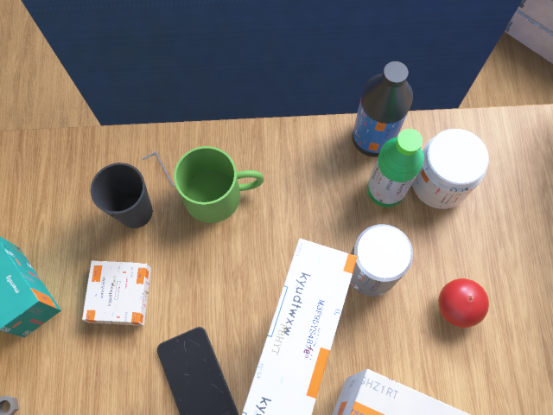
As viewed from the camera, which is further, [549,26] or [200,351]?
[549,26]

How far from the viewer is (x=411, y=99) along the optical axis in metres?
0.777

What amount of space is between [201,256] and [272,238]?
105 millimetres

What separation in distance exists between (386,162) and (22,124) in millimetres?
1453

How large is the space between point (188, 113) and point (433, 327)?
91.2 centimetres

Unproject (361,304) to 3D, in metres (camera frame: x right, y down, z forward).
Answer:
(0.119, 0.136, 0.824)

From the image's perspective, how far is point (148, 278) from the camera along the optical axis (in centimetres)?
82.7

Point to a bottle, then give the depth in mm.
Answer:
(396, 169), 750 mm

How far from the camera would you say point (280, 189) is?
880 mm

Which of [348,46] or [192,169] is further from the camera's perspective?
[348,46]

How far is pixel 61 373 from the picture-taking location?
2.615 feet

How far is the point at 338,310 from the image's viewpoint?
0.517m

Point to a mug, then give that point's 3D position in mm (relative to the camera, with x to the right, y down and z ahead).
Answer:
(211,182), at (-97, -37, 880)

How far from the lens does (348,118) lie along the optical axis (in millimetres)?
917

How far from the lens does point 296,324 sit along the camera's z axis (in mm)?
513

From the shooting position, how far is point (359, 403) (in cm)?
59.1

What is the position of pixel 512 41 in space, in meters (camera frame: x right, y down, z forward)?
(0.775, -0.545, 1.932)

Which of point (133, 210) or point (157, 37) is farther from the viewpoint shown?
point (157, 37)

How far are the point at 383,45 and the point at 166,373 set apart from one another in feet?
2.711
